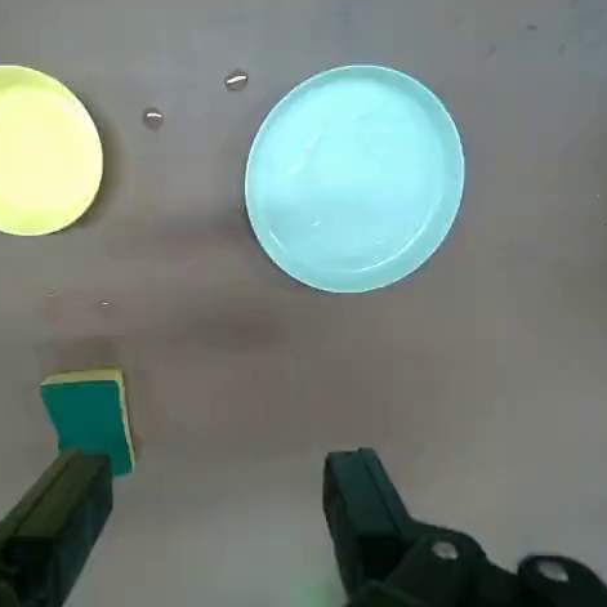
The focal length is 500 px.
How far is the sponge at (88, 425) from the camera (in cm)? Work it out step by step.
Actual size ~ 6.5 cm
Opposite edges: (56, 430), (127, 420)
Size in pixels = sqrt((127 - 56)**2 + (430 - 420)**2) = 72 px
Depth = focal length * actual size / size in pixels = 500 * 6.5 / 72 = 45.1 cm
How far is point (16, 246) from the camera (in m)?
0.425
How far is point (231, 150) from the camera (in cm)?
41.3
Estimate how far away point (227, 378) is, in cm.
47.9
